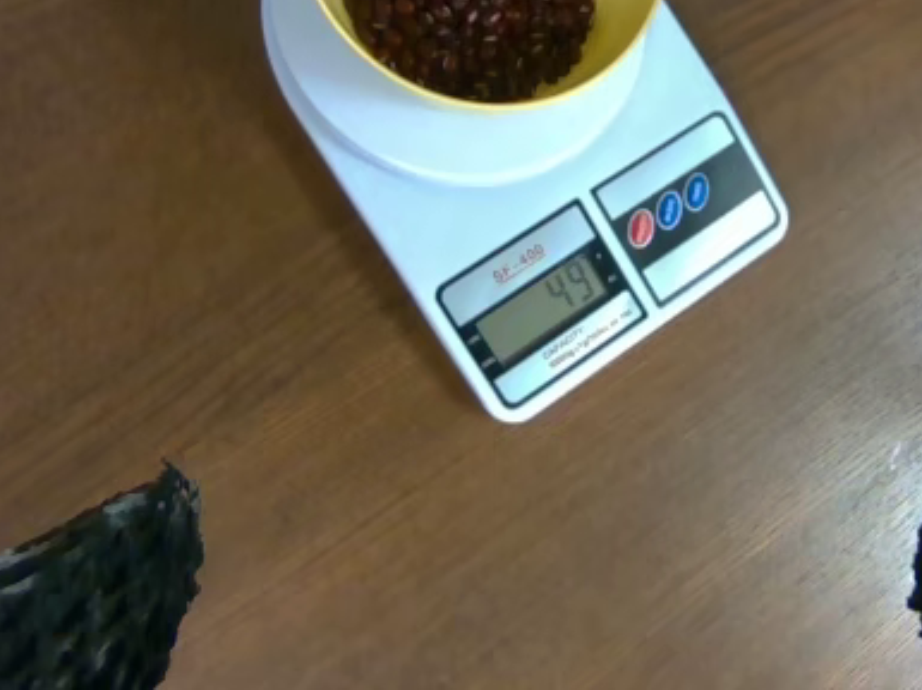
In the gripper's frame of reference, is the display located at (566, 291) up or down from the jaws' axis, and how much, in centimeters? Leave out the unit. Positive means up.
-7.5
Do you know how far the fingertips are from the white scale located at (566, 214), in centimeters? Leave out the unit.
21.8
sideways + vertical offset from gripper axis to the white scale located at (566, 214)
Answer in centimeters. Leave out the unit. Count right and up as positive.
(-0.2, -4.7)
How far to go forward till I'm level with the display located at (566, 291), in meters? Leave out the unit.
0.201
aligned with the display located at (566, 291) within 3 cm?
no
